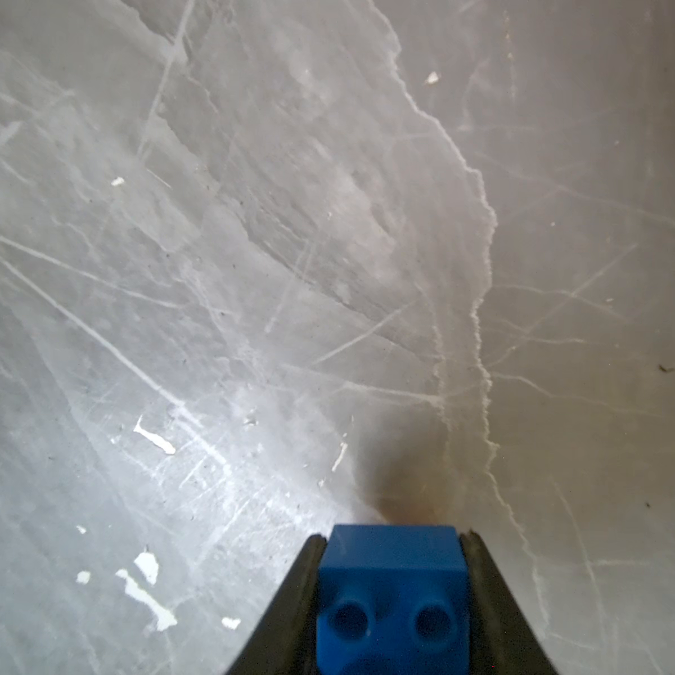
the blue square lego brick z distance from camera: 0.072 m
